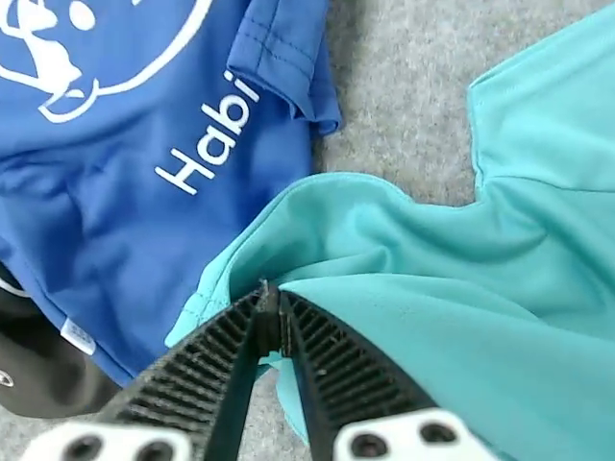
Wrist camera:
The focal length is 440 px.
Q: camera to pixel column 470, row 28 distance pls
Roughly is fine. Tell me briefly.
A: The depth of pixel column 470, row 28 is 0.20 m.
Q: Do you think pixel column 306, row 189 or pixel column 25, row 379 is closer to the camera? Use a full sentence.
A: Of pixel column 306, row 189 and pixel column 25, row 379, the one in front from the camera's view is pixel column 306, row 189.
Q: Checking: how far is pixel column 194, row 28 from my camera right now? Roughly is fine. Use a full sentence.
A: Seen from the camera, pixel column 194, row 28 lies at a depth of 0.16 m.
